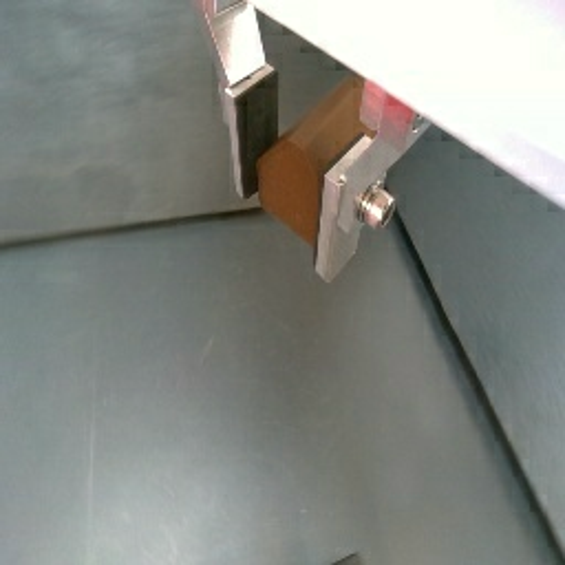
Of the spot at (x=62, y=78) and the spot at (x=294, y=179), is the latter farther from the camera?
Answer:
No.
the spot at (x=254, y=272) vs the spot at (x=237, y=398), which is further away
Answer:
The spot at (x=254, y=272).
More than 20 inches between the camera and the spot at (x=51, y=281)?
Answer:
No.
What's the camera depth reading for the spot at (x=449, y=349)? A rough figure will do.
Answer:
10 inches.
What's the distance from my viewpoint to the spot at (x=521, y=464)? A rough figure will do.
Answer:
8 inches.
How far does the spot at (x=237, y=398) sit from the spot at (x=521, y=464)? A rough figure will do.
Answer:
7 inches.
